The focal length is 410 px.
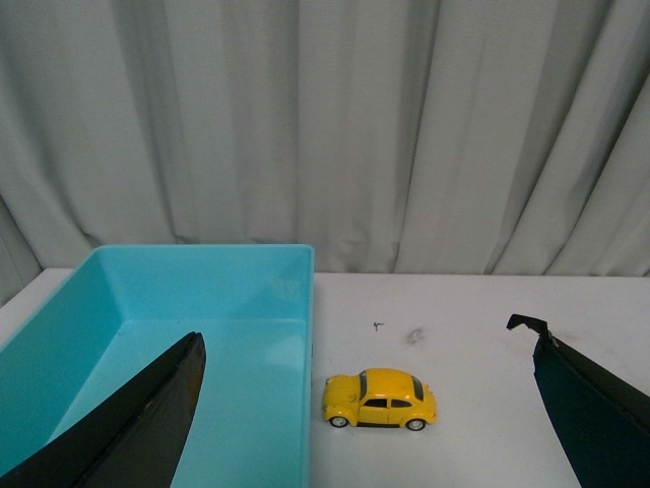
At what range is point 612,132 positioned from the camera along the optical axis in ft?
1.552

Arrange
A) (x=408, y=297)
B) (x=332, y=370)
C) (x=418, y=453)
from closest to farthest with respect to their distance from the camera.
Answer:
(x=418, y=453) → (x=332, y=370) → (x=408, y=297)

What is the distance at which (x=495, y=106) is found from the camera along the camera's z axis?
42.9 cm

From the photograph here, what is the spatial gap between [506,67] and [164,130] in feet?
1.237

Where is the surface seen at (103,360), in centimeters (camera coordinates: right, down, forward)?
(-24.0, 12.0, 43.6)

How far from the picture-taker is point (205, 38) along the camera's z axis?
398 millimetres

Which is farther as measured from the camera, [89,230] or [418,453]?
[89,230]

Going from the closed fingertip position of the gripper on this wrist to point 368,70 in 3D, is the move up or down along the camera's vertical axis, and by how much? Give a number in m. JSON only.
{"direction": "up", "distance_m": 0.206}

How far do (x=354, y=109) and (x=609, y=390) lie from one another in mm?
403

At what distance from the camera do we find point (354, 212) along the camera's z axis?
51.9 centimetres

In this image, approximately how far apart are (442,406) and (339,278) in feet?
0.773

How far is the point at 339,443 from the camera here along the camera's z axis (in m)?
0.360

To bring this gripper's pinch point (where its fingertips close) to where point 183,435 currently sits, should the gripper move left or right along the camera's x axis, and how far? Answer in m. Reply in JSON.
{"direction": "left", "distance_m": 0.040}

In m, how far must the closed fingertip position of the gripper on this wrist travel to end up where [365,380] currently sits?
0.288

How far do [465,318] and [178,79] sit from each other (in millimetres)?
433

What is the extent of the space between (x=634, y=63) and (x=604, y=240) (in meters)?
0.228

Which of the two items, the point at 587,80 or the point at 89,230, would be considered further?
the point at 89,230

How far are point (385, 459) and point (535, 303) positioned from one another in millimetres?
319

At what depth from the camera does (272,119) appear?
1.489 feet

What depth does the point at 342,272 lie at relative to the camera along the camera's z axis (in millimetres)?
590

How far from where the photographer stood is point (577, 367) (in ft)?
0.276

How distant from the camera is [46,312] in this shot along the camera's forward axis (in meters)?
0.359

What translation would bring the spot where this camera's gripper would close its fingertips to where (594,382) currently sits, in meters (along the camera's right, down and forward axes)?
(0.044, 0.005, -0.022)

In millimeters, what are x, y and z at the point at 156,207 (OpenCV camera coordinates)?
(-210, -52, 505)

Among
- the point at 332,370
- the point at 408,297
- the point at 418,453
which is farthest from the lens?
the point at 408,297

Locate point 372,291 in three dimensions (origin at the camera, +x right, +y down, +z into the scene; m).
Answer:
(0.065, 0.056, 0.554)
